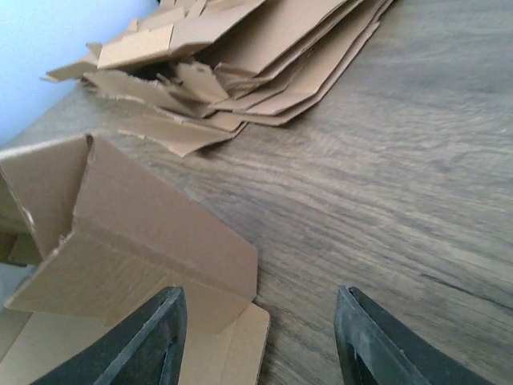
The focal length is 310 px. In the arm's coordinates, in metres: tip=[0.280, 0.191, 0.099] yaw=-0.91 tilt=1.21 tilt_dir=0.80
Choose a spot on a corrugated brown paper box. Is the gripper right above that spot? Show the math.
Corrugated brown paper box: pixel (109, 234)
Going straight down, the gripper lands at: (322, 374)
Error right in the picture ≈ -0.041 m
Error up in the picture ≈ 0.018 m
Picture right, in the arm's axes = (cos(yaw), sin(yaw)) = (cos(-0.91), sin(-0.91)) = (0.614, -0.790)
Picture up, in the arm's axes = (-sin(yaw), cos(yaw)) = (0.790, 0.614)
Move = error right × picture right + error up × picture up = -0.041 × (0.614, -0.790) + 0.018 × (0.790, 0.614) = (-0.011, 0.043) m
Target = tip + move = (0.280, 0.191) + (-0.011, 0.043) = (0.269, 0.234) m
Distance to move = √((-0.011)² + 0.043²) = 0.044 m
Lined up (within 0.02 m)? 0.044 ≥ 0.02, so no
